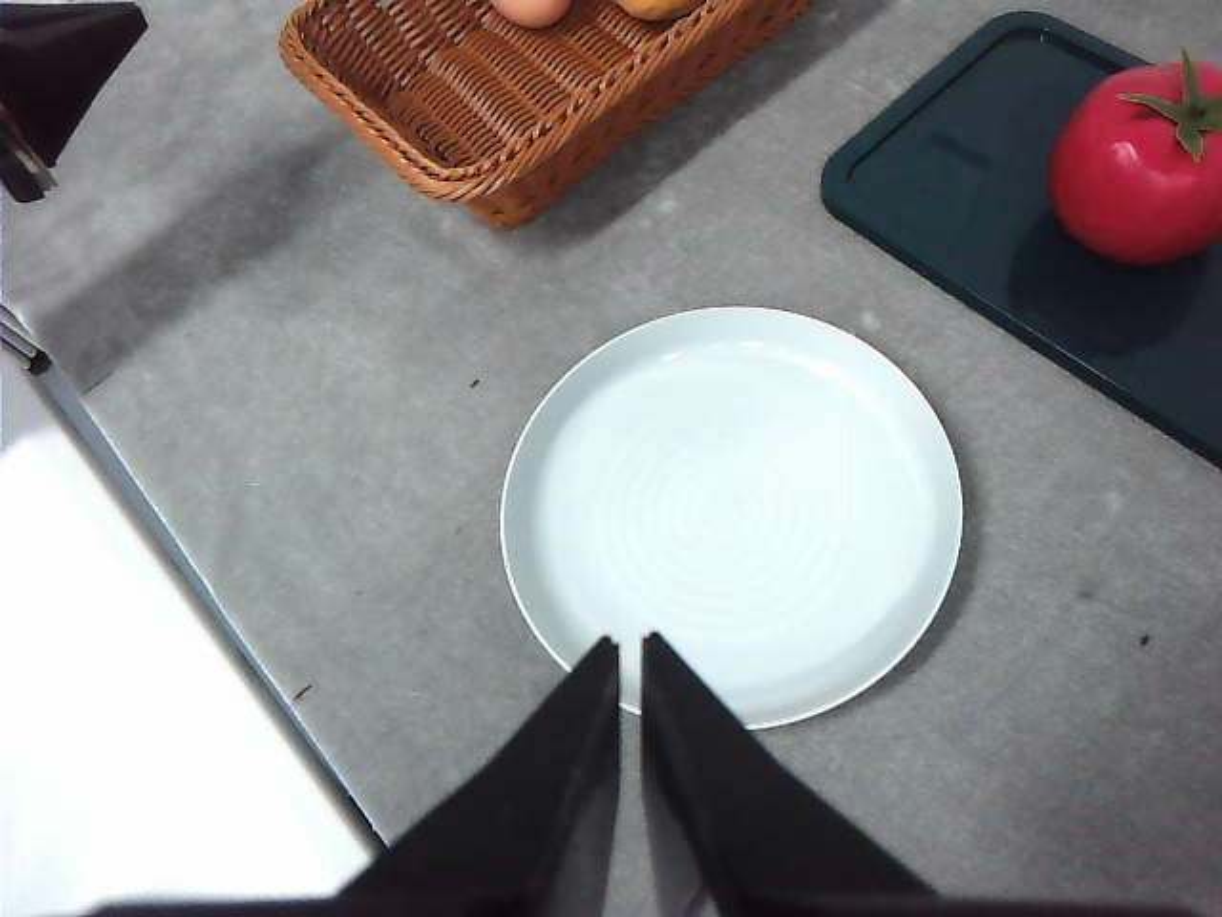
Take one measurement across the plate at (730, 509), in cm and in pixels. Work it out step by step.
Physical span ~ 18.7 cm
Edge pixels: (506, 475), (960, 553)
Apparent span = sqrt((960 - 506)**2 + (553 - 475)**2) = 461 px
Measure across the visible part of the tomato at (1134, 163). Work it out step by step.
Physical span ~ 7.6 cm
Edge pixels: (1134, 67), (1134, 262)
Apparent span = 262 - 67 = 195 px
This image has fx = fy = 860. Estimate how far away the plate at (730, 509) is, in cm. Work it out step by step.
Distance from the camera = focal length * physical span / apparent span = 860 * 18.7 / 461 = 34.9 cm
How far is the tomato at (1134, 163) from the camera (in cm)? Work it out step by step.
Distance from the camera = focal length * physical span / apparent span = 860 * 7.6 / 195 = 33.5 cm
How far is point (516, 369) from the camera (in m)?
0.419
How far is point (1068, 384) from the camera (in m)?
0.364
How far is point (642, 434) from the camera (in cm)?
38.6
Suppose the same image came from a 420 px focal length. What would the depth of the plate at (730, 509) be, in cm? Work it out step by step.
Distance from the camera = focal length * physical span / apparent span = 420 * 18.7 / 461 = 17.0 cm
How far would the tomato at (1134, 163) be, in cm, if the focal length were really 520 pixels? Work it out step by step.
Distance from the camera = focal length * physical span / apparent span = 520 * 7.6 / 195 = 20.3 cm
